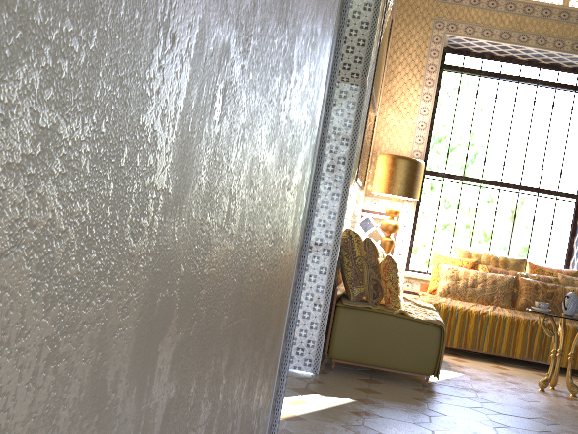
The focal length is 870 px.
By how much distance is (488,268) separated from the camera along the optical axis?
13.5 meters

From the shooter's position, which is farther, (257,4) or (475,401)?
(475,401)

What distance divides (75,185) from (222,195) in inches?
52.1

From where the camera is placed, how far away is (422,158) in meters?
14.1

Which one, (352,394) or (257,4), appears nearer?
(257,4)

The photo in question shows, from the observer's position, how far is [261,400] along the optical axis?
4982 millimetres

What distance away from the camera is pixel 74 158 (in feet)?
5.24

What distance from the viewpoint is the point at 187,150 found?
7.82 feet

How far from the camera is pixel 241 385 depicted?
13.4ft

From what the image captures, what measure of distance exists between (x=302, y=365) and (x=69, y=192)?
7.85 metres

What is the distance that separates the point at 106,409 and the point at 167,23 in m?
0.89

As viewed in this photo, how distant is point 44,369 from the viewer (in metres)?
1.62

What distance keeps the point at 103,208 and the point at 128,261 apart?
10.2 inches

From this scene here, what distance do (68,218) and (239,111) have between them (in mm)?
1429

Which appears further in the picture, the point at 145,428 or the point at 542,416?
the point at 542,416

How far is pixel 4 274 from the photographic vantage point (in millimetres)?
1392

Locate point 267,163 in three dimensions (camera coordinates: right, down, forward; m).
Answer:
(-0.09, -0.23, 3.77)

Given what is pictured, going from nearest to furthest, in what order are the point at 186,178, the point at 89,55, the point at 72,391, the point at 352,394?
1. the point at 89,55
2. the point at 72,391
3. the point at 186,178
4. the point at 352,394

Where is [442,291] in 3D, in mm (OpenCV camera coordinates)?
(2357, 1145, 13267)

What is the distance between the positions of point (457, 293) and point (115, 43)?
11969 millimetres

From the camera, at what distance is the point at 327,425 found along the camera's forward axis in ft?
22.9

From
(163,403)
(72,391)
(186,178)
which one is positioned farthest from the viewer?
(163,403)

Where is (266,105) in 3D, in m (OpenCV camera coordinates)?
(-0.09, -0.44, 3.50)
